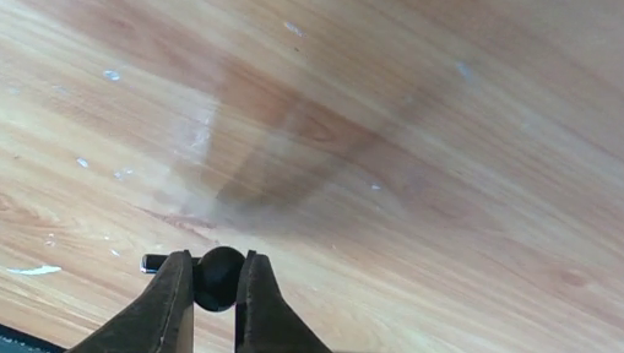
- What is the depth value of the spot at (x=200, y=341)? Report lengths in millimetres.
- roughly 92 millimeters
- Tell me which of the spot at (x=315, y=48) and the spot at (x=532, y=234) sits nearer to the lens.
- the spot at (x=315, y=48)
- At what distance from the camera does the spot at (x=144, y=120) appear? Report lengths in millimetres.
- roughly 127 millimeters
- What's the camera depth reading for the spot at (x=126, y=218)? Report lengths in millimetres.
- roughly 167 millimeters
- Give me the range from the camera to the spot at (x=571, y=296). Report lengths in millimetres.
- roughly 162 millimeters
